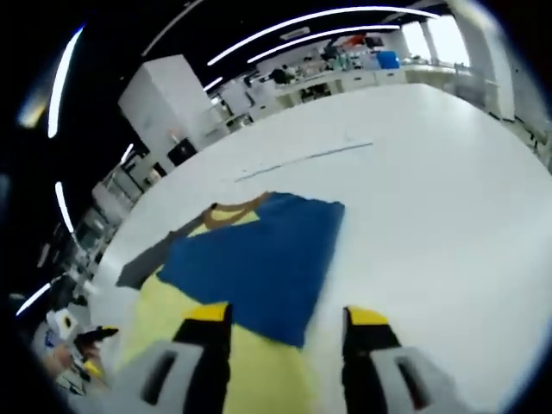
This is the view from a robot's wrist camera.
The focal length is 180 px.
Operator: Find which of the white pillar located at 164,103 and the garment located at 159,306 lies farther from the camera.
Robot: white pillar
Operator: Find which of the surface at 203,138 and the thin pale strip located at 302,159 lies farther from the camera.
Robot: surface at 203,138
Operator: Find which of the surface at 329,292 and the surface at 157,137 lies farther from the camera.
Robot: surface at 157,137
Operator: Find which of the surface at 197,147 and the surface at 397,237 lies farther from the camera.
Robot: surface at 197,147
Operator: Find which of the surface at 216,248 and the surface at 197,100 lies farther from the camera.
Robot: surface at 197,100
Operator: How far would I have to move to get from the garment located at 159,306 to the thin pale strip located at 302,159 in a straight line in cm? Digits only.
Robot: 36.2
